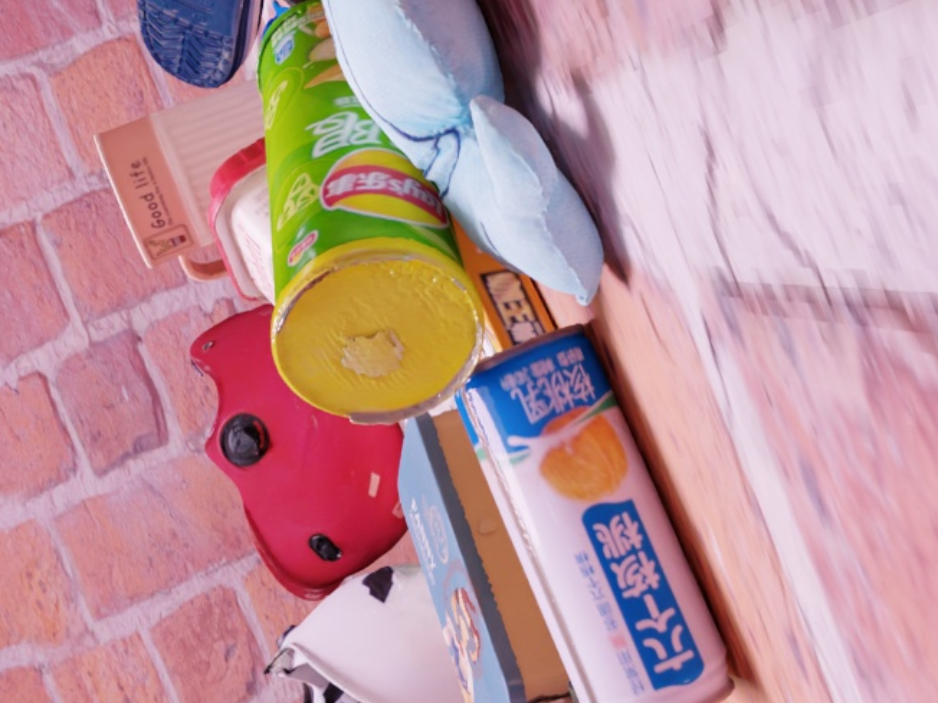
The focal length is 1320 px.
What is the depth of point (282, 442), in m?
0.958
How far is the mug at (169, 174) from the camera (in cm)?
77.3
